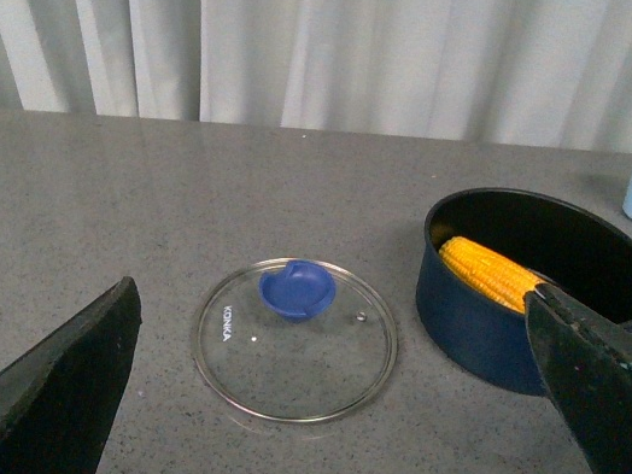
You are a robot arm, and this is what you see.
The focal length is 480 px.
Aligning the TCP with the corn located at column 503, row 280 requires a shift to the right.
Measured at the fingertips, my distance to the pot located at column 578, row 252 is 40.9 cm.
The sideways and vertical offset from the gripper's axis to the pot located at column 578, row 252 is 25.2 cm to the right and 18.5 cm down.
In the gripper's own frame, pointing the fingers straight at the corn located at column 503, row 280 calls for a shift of 16.5 cm to the right and 17.7 cm down.
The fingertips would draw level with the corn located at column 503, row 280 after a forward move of 21.6 cm.
